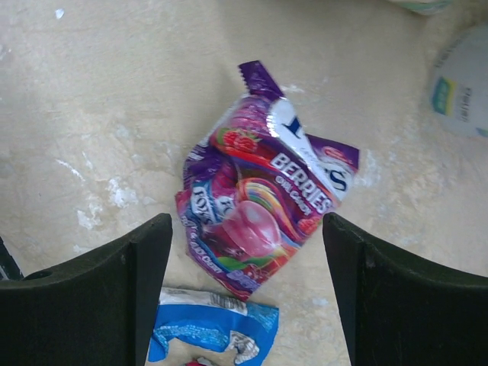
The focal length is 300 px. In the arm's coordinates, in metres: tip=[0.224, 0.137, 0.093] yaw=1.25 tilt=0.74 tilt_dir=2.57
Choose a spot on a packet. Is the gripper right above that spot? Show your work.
Packet: at (263, 181)
Spot straight below the gripper: (236, 204)
Gap right in the image ≈ 0.018 m
Gap up in the image ≈ 0.013 m
Image right, in the arm's axes = (cos(yaw), sin(yaw)) = (cos(1.25), sin(1.25)) = (0.315, 0.949)
Image up, in the arm's axes = (-sin(yaw), cos(yaw)) = (-0.949, 0.315)
Move = gap right * image right + gap up * image up = 0.018 * (0.315, 0.949) + 0.013 * (-0.949, 0.315) = (-0.007, 0.021) m
New position = tip + move = (0.224, 0.137) + (-0.007, 0.021) = (0.217, 0.158) m
Distance to move = sqrt((-0.007)^2 + 0.021^2) = 0.022 m
Lined up (within 0.02 m)? 0.022 >= 0.02, so no
